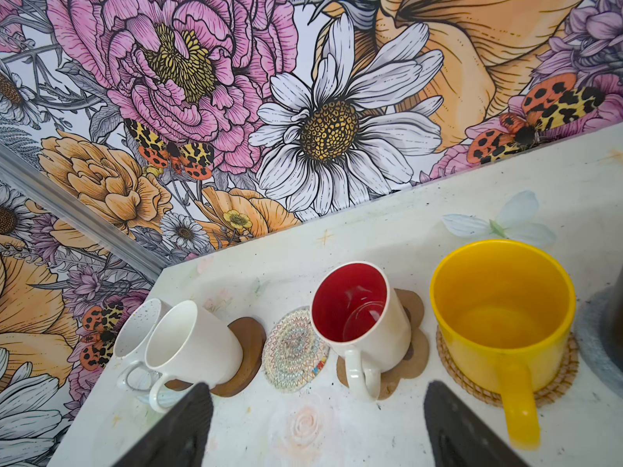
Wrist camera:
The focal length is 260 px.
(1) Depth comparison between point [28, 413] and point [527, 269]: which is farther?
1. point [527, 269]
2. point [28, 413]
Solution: 2.
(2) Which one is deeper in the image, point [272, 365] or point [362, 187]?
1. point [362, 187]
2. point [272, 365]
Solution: 1.
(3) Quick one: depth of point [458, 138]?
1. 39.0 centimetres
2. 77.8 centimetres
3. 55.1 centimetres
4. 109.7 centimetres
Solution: 1.
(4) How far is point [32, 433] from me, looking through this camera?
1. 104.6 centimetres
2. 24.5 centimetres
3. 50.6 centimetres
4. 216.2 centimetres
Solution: 3.
